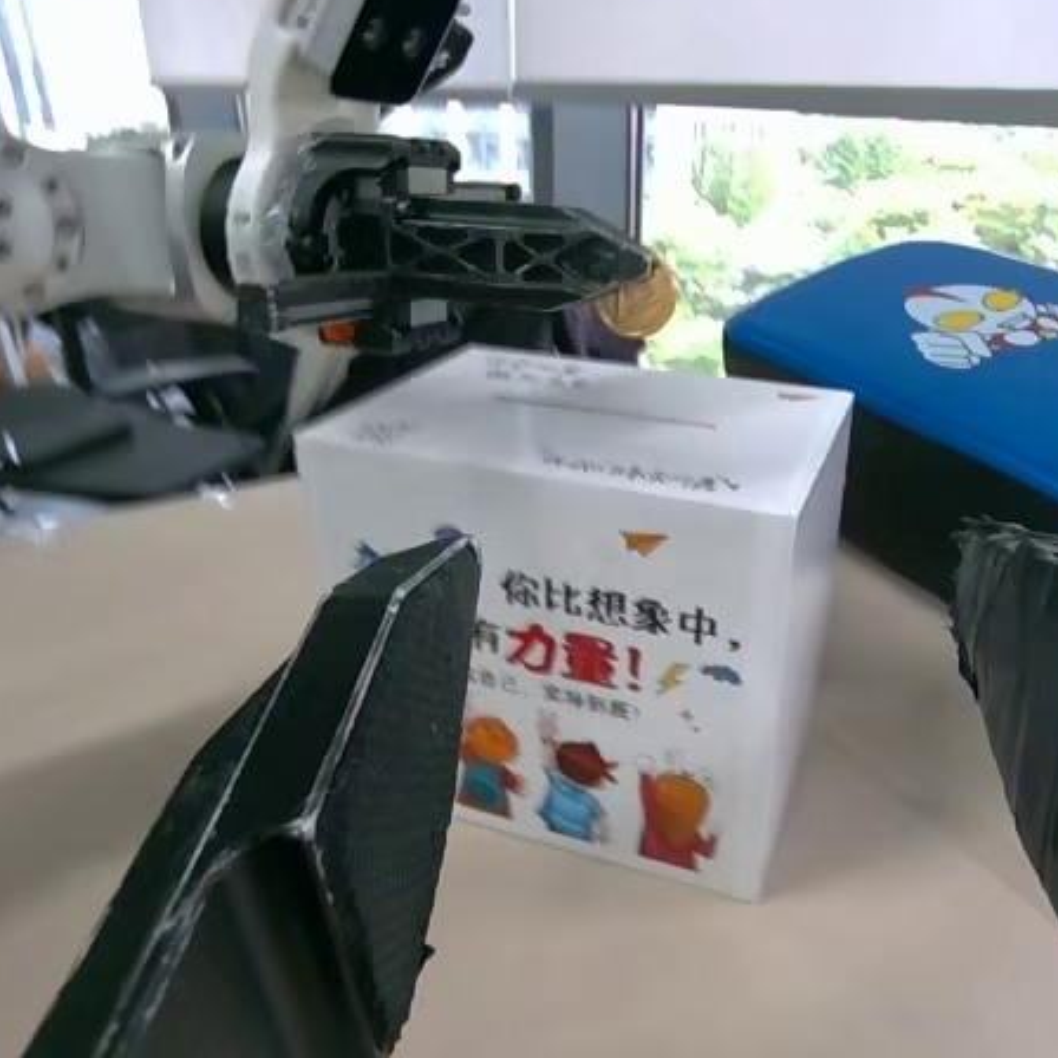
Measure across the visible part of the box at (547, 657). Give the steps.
Actual span ≈ 17.6 cm
Opposite edges: (526, 833), (583, 362)
Span in pixels = √((583 − 526)² + (833 − 362)²) = 474 px
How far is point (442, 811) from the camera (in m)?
0.085
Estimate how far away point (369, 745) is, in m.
0.069
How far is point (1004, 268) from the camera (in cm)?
51.6
